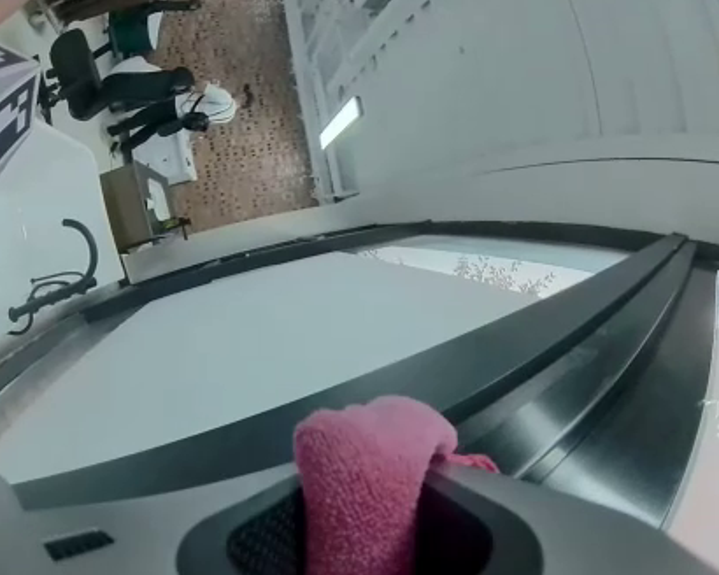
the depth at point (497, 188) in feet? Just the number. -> 4.8
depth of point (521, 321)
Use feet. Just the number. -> 0.7
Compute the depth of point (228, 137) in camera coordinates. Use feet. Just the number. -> 10.3
